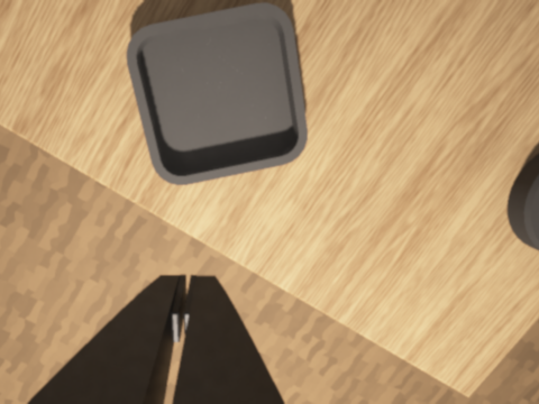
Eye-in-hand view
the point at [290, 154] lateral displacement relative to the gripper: 5.1 cm right
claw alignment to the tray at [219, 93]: 0.1 cm right and 2.3 cm up
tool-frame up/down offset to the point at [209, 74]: 3.6 cm up
